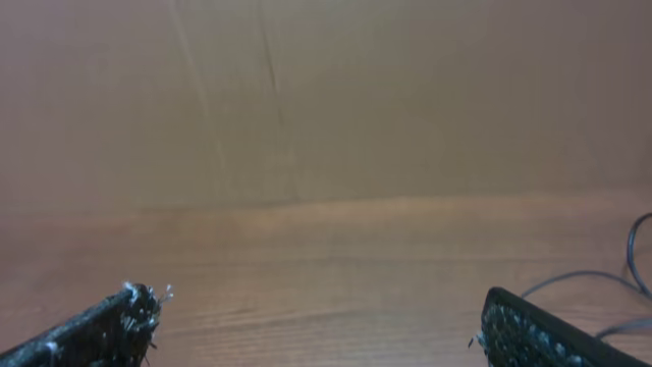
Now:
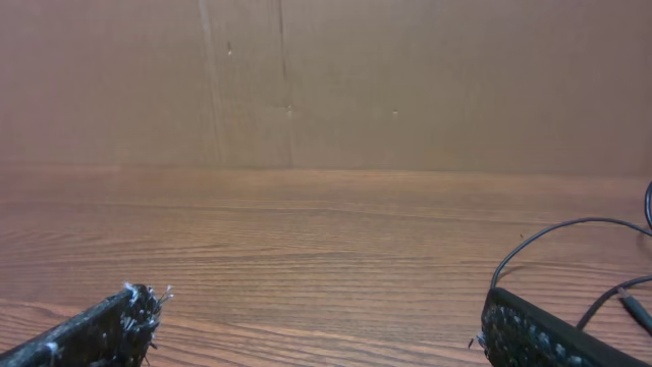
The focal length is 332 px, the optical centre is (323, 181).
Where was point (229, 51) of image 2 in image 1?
[224, 104]
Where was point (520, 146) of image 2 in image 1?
[515, 167]
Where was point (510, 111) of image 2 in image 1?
[504, 138]
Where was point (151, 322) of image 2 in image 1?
on the gripper
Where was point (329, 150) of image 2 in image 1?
[332, 184]
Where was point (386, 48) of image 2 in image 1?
[379, 90]
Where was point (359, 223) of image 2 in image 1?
[368, 272]
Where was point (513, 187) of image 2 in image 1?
[510, 211]
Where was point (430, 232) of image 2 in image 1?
[434, 279]
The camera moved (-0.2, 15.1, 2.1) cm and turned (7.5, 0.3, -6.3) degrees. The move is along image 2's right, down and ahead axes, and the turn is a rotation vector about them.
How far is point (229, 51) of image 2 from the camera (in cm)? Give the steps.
Same point in image 1: (224, 104)
Lens distortion: small
With the camera's turn undone = (224, 104) rotated by (-7.5, -0.3, 6.3) degrees = (231, 138)
Disparity in y = 138 - 51 = 87 px
Pixels from centre = 138 - 181 = -43 px
Depth = (focal length × move down - pixels from centre × move ahead) / disparity = (332 × 15.1 - (-43) × 2.1) / 87 = (5013.2 - (-90.3)) / 87 = 5103.5 / 87 = 58.7 cm
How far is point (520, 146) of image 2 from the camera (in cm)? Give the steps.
Same point in image 1: (515, 167)
Lens distortion: small
With the camera's turn undone = (515, 167) rotated by (-7.5, -0.3, 6.3) degrees = (512, 232)
Disparity in y = 232 - 146 = 86 px
Pixels from centre = 232 - 181 = 51 px
Depth = (focal length × move down - pixels from centre × move ahead) / disparity = (332 × 15.1 - 51 × 2.1) / 86 = (5013.2 - 107.1) / 86 = 4906.1 / 86 = 57.0 cm
